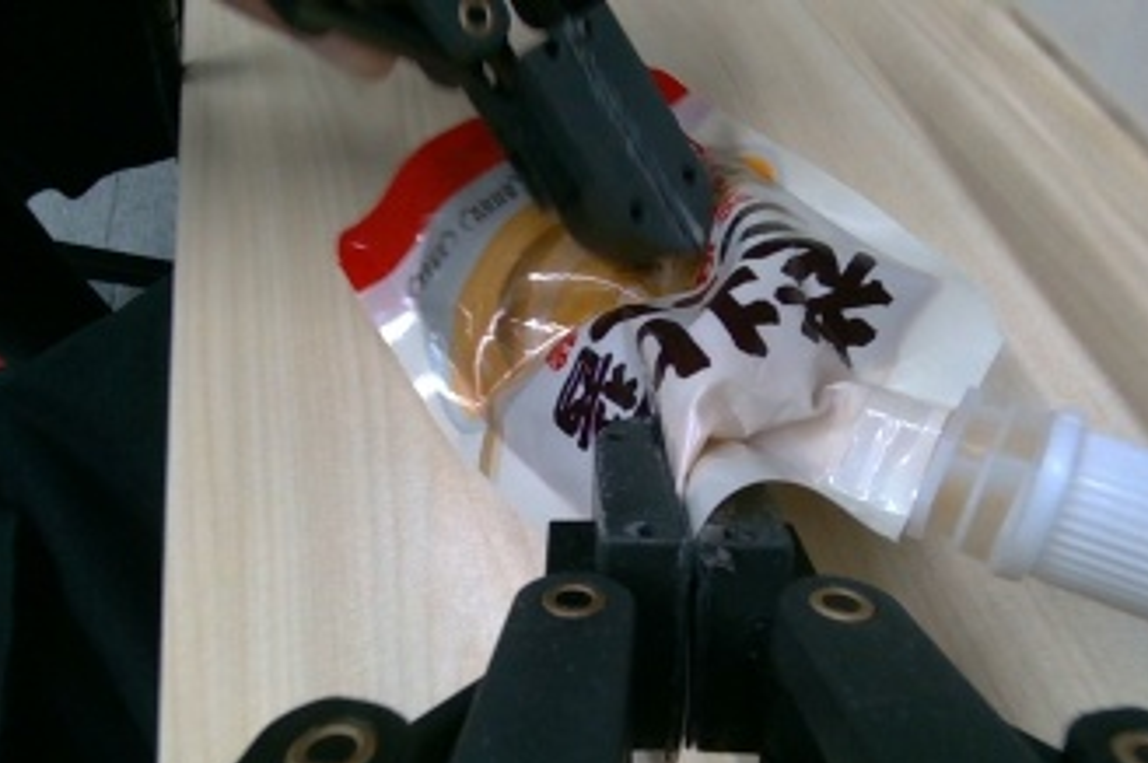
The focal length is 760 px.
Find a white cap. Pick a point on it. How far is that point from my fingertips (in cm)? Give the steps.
Where the fingertips would meet: pixel (647, 464), depth ≈ 11.2 cm
White cap: pixel (1090, 512), depth ≈ 8.1 cm
Forward = object depth − fingertip depth = 8.1 − 11.2 = -3.1 cm
Right of the fingertips ≈ 4.5 cm
Down from the fingertips ≈ 0.3 cm
Distance = √(forward² + right² + down²) = √((-3.1)² + 4.5² + 0.3²) = 5.5 cm
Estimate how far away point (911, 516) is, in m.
0.077
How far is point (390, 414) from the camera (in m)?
0.171
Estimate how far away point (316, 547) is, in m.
0.160
